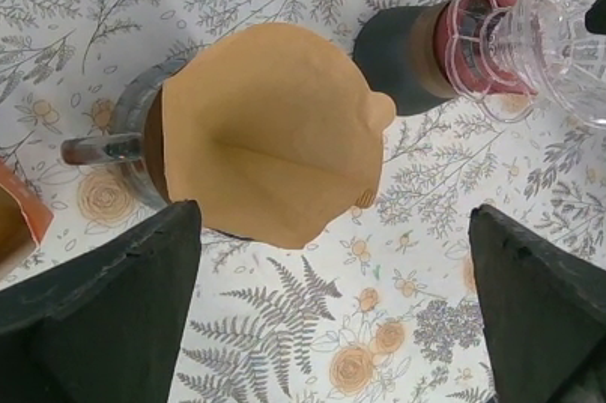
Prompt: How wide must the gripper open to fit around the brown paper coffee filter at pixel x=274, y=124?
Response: 0.106 m

